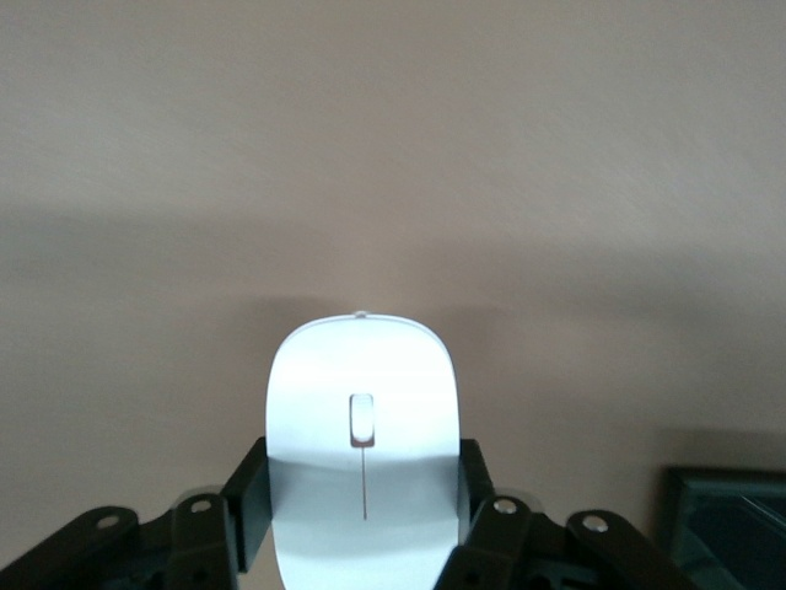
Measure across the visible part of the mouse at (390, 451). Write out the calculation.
Physical span ≈ 5.6 cm
Endpoints: (268, 451), (458, 451)
Span in pixels = 458 - 268 = 190 px
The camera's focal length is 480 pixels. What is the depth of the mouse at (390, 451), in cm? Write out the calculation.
Distance from the camera = focal length × physical span / span in pixels = 480 × 5.6 / 190 = 14.1 cm
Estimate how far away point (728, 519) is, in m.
0.214
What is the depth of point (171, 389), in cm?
20.8
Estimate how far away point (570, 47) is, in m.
0.189
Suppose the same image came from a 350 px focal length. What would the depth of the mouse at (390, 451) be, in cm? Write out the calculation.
Distance from the camera = focal length × physical span / span in pixels = 350 × 5.6 / 190 = 10.3 cm
